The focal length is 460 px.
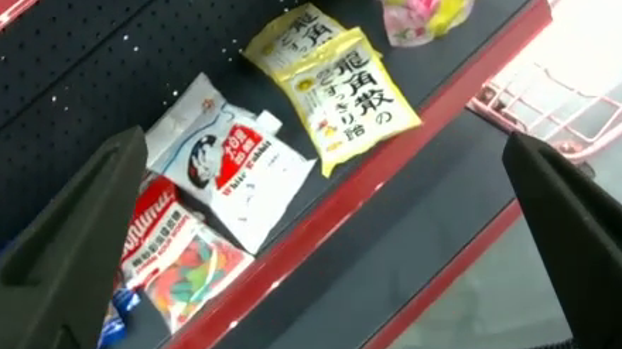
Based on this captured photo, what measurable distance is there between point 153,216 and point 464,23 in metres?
0.474

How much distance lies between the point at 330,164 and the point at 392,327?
1.458 feet

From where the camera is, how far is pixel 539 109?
0.964 m

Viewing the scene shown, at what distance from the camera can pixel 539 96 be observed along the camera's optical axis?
104.0cm

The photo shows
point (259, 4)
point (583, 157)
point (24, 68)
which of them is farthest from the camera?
point (583, 157)

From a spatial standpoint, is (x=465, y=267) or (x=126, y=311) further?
(x=465, y=267)

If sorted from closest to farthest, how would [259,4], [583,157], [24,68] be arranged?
[24,68]
[259,4]
[583,157]

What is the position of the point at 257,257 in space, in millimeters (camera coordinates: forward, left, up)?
(555, 63, -100)

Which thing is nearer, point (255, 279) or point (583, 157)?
point (255, 279)

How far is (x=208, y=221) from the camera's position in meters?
0.594

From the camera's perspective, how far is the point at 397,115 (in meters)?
0.560

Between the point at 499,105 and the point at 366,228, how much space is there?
381 mm

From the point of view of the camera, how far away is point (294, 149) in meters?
0.599

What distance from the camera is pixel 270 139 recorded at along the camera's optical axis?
0.589 meters

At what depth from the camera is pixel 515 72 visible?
1.042m

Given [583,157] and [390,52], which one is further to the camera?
[583,157]

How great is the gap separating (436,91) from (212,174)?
298mm

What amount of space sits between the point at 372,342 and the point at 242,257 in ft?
1.372

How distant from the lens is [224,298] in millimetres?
543

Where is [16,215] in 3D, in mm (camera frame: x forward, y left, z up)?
(641, 413, -58)

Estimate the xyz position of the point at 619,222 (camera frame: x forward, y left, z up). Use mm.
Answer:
(96, -62, -10)

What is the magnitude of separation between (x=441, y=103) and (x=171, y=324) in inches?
16.59

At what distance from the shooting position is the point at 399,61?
0.629m
